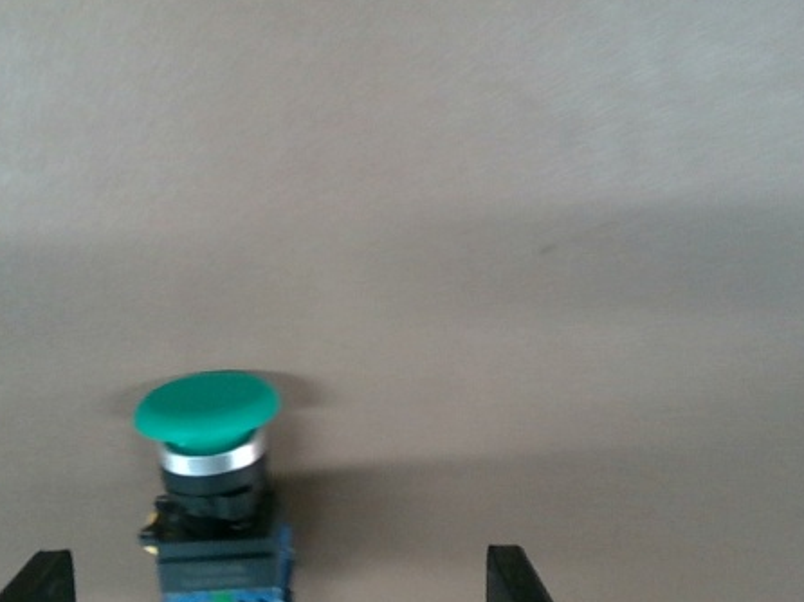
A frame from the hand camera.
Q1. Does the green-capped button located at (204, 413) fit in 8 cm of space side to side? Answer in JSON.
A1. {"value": true}

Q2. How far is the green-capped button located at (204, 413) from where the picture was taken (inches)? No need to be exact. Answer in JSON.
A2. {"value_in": 7}

